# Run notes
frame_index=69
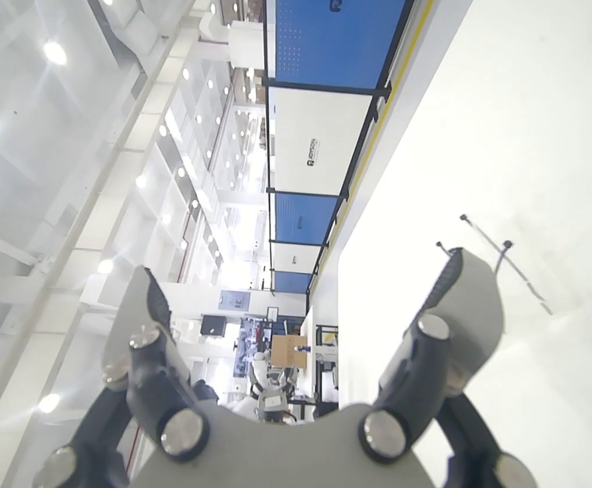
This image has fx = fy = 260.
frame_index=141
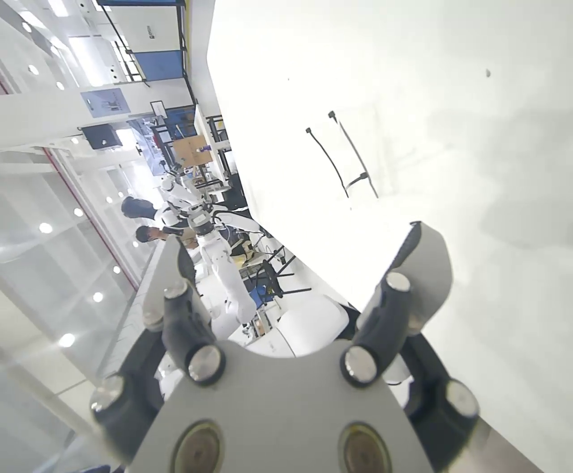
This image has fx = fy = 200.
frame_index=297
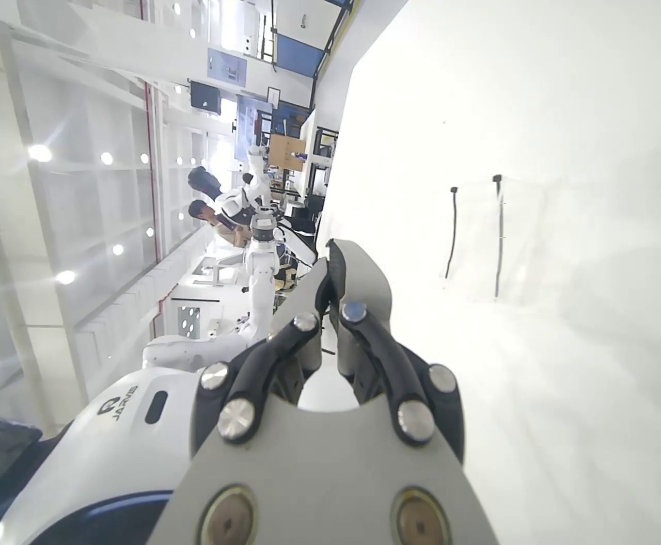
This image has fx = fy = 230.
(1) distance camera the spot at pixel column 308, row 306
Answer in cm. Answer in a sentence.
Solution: Relative to the camera, the spot at pixel column 308, row 306 sits at a depth of 9 cm.
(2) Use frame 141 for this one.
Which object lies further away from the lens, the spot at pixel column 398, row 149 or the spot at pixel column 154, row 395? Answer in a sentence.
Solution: Of the spot at pixel column 398, row 149 and the spot at pixel column 154, row 395, the one with the larger depth is the spot at pixel column 398, row 149.
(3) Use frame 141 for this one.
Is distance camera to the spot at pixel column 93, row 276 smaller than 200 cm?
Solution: No
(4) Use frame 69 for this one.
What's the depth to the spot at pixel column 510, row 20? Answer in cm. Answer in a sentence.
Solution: Seen from the camera, the spot at pixel column 510, row 20 lies at a depth of 26 cm.
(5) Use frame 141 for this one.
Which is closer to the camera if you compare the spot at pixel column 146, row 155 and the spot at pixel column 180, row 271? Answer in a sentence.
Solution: Between the spot at pixel column 146, row 155 and the spot at pixel column 180, row 271, the one closer to the camera is the spot at pixel column 180, row 271.
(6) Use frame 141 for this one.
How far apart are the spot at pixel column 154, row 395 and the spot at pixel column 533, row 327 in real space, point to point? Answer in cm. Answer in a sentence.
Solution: From the spot at pixel column 154, row 395 to the spot at pixel column 533, row 327 it is 21 cm.
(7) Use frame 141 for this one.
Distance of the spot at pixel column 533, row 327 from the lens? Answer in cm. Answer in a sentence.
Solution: The z-distance from the camera to the spot at pixel column 533, row 327 is 13 cm.
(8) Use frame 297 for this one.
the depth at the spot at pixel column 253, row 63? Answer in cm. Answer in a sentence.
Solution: The scene depth at the spot at pixel column 253, row 63 is 424 cm.
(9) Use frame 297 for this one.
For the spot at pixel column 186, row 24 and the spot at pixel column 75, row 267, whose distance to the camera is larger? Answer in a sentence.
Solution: In terms of distance to the camera, between the spot at pixel column 186, row 24 and the spot at pixel column 75, row 267 the larger belongs to the spot at pixel column 186, row 24.
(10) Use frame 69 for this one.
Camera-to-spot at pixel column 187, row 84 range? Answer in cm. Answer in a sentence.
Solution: The z-distance from the camera to the spot at pixel column 187, row 84 is 437 cm.
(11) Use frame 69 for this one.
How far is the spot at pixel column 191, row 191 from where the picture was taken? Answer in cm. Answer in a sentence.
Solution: Measured from the camera, the spot at pixel column 191, row 191 is 512 cm away.
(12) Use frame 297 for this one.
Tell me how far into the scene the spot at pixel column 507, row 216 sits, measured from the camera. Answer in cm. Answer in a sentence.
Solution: The z-distance from the camera to the spot at pixel column 507, row 216 is 20 cm.
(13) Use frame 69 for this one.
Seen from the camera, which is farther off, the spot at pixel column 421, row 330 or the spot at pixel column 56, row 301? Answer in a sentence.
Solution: Between the spot at pixel column 421, row 330 and the spot at pixel column 56, row 301, the more distant from the lens is the spot at pixel column 56, row 301.
